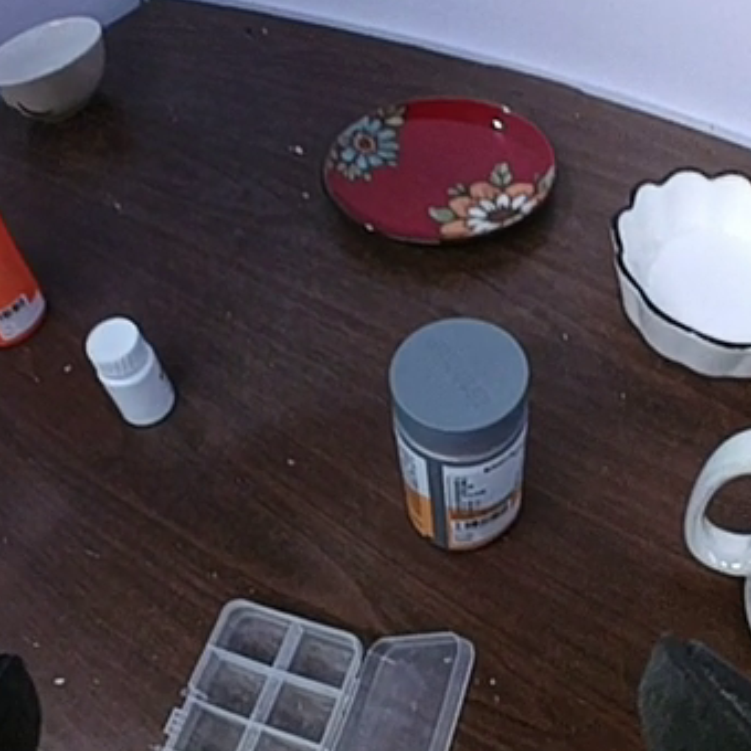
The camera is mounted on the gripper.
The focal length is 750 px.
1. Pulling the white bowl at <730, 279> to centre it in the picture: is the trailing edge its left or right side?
Right
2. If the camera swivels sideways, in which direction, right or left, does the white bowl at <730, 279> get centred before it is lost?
Right
